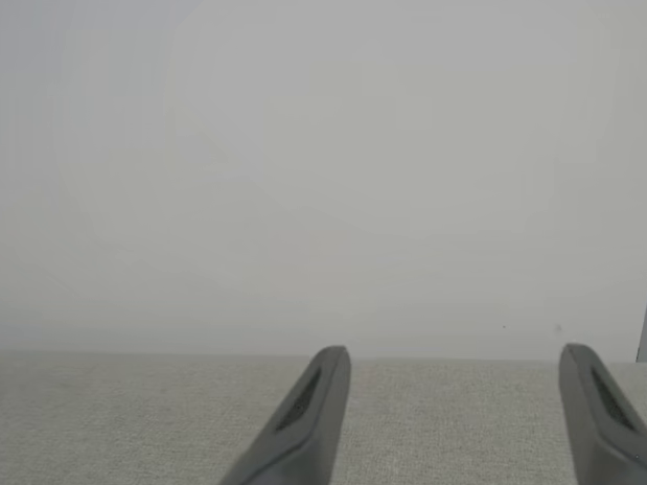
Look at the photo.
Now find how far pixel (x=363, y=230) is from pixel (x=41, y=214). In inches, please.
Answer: ~14 inches
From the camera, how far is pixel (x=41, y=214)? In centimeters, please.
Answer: Depth: 64 centimeters.
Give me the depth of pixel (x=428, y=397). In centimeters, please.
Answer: Roughly 38 centimeters from the viewpoint.
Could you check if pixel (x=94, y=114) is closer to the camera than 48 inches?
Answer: yes
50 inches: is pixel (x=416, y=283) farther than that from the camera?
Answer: no
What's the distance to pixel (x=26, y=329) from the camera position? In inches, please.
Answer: Maybe 28 inches.
